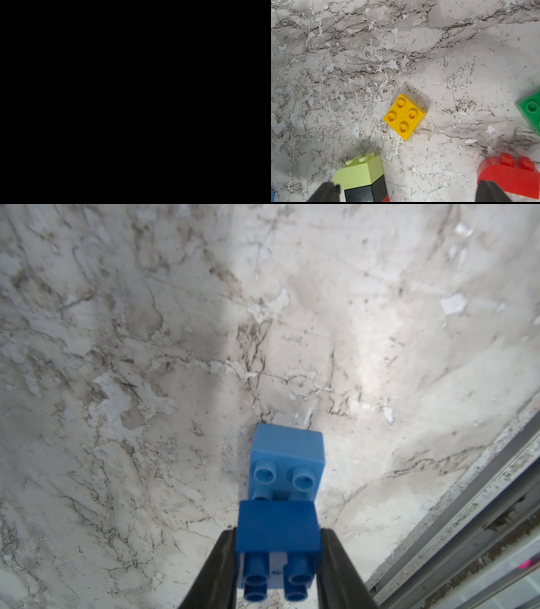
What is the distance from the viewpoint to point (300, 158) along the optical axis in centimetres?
29.8

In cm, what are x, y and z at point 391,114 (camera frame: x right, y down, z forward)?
(-1.4, 1.1, 24.2)

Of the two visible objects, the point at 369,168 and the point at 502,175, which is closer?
the point at 502,175

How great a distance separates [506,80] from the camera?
23.3 cm

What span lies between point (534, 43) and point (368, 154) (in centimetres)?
20.1

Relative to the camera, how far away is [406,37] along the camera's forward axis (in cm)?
26.0

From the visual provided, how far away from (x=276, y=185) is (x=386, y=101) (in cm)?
17.8

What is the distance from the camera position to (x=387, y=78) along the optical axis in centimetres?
26.6

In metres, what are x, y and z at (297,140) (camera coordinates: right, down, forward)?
(-0.137, 0.045, 0.299)

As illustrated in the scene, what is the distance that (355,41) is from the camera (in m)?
0.277

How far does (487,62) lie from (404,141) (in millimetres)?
118

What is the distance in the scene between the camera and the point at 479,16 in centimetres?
23.8

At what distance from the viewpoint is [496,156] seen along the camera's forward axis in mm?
236

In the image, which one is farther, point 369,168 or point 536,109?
point 369,168

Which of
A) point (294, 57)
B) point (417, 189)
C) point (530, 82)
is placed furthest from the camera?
point (294, 57)

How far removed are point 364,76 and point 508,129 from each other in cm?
16.4

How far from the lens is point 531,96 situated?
0.209 metres

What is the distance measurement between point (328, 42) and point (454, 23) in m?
0.159

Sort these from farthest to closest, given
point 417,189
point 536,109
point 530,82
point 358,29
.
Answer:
point 358,29 → point 417,189 → point 530,82 → point 536,109

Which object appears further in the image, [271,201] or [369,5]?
[271,201]

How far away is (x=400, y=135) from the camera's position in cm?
26.2

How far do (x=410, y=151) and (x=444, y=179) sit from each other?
0.139 feet

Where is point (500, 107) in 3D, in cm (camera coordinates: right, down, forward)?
(9.5, 0.4, 23.4)
